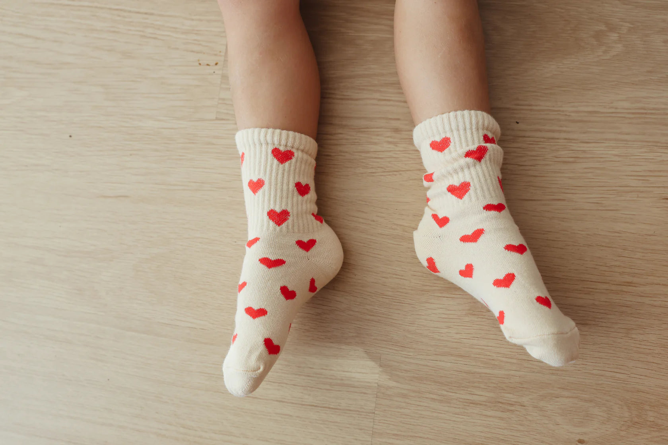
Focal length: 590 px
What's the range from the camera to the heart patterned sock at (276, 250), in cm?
40.1
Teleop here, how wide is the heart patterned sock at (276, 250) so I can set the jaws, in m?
0.066
